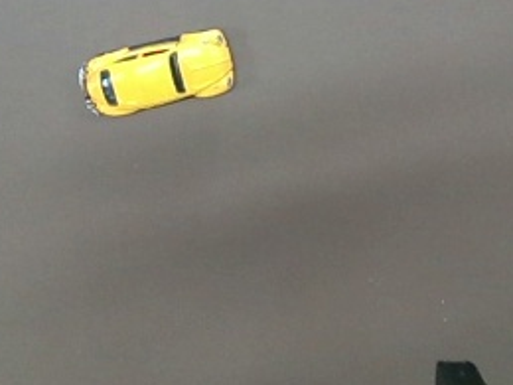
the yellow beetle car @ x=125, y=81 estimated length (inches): 4.3
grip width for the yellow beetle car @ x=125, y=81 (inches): 1.8
